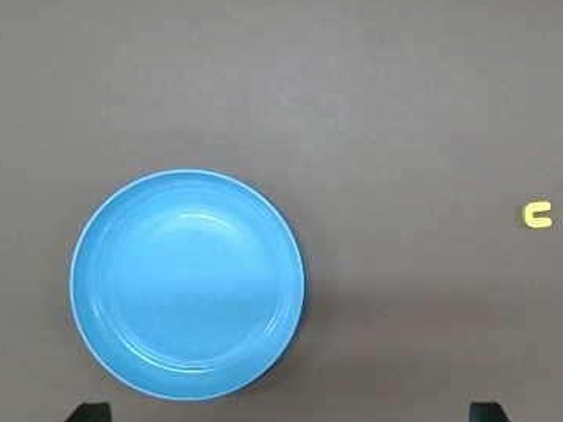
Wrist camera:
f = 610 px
The width across the blue plate at (186, 274) works out to 19.8 centimetres.
In camera coordinates, the blue plate at (186, 274) has a depth of 53.0 centimetres.
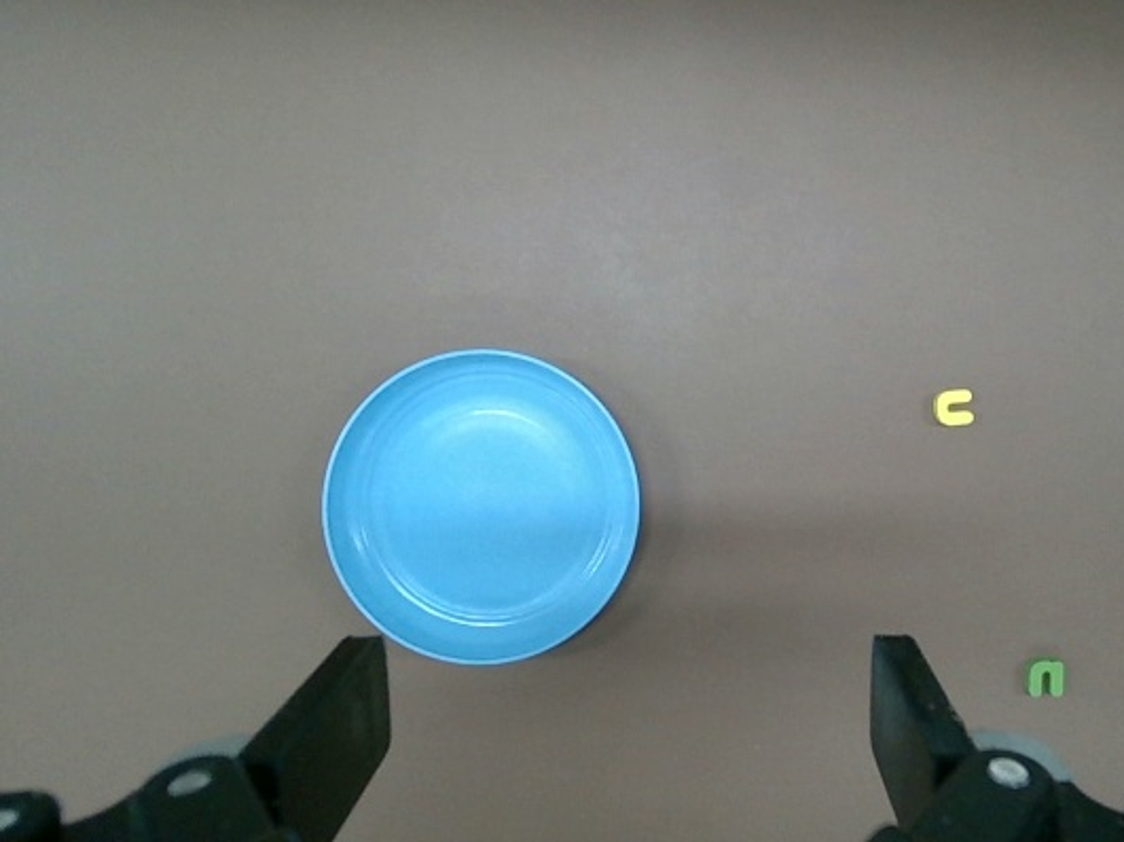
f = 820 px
In camera coordinates, the blue plate at (481, 487) has a depth of 53.2 centimetres.
